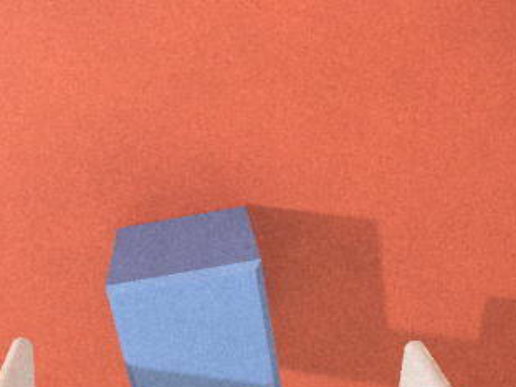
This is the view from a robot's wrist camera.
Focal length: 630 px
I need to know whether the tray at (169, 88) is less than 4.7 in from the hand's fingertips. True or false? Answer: True
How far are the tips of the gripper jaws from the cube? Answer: The gap from the gripper tips to the cube is around 0.7 in.
